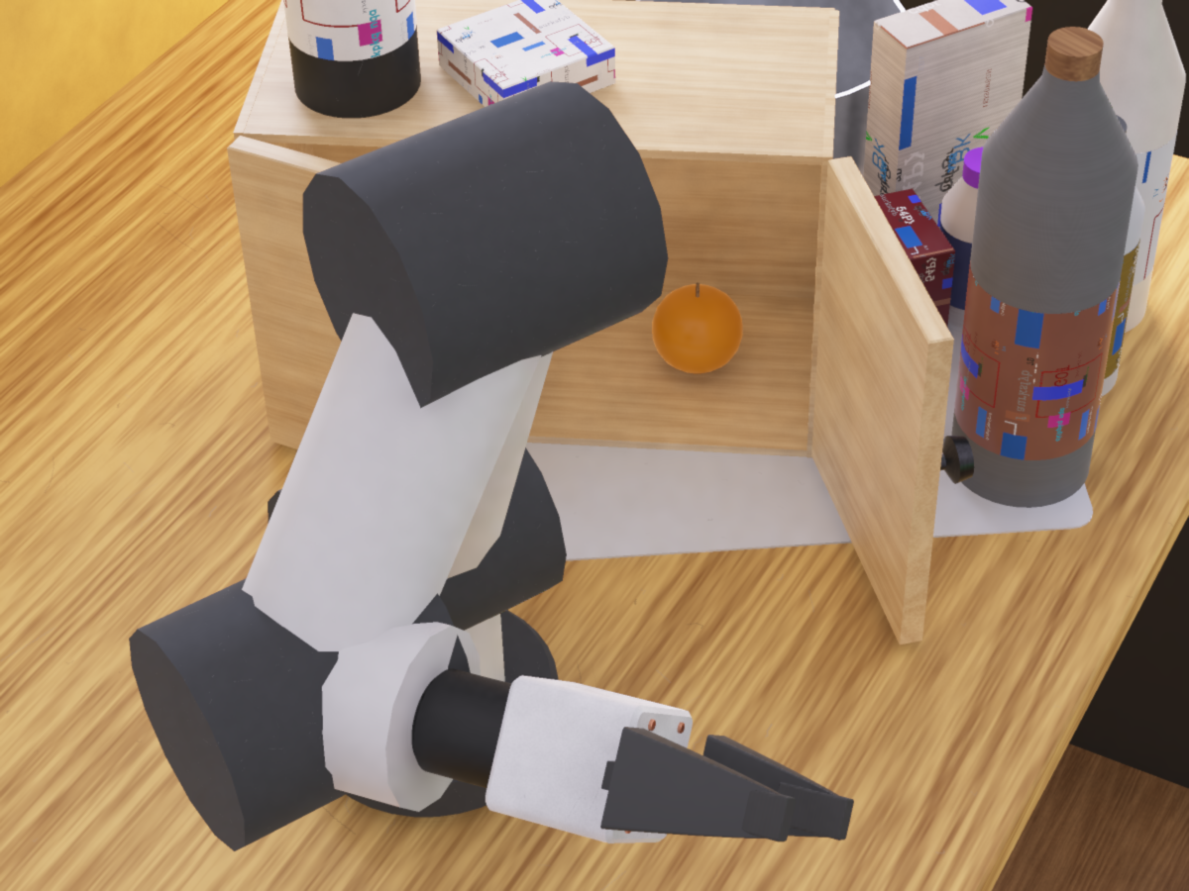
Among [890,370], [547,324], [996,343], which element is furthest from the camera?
[996,343]

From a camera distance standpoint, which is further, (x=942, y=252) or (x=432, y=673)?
(x=942, y=252)

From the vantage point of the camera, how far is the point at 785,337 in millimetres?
1602

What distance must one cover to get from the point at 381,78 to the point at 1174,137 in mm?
511

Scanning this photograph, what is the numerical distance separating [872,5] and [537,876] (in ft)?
2.467

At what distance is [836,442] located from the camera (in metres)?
1.453

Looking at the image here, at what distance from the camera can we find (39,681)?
1394 mm

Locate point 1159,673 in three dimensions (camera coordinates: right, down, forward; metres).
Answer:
(0.566, 0.229, 2.391)

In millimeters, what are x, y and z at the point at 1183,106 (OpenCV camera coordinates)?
(488, -281, 1977)

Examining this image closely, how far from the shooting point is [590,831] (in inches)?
38.95

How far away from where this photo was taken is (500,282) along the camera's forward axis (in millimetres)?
985

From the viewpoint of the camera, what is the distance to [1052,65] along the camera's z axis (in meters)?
1.308

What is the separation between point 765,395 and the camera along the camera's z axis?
1.558 metres

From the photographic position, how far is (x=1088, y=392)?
4.703ft

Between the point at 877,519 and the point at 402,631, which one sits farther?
the point at 877,519

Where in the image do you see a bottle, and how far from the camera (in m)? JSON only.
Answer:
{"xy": [1044, 281], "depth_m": 1.364}

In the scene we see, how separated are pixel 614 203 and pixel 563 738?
8.89 inches

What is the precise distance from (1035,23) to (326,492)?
1145mm
